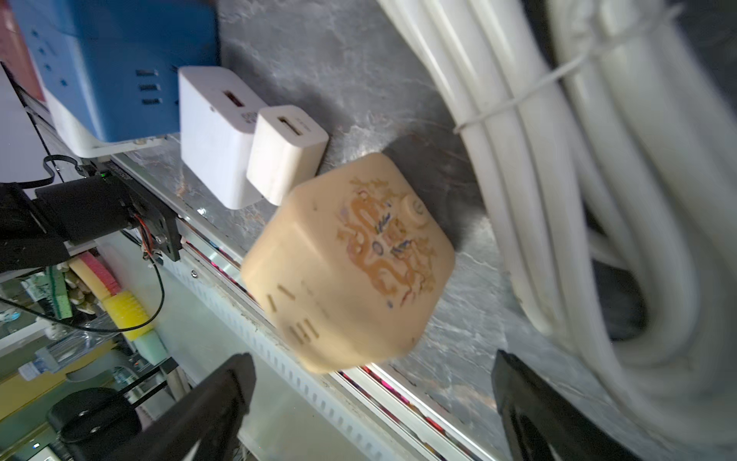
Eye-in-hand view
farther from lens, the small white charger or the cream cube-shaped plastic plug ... small white charger
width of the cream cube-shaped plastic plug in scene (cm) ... 6.9
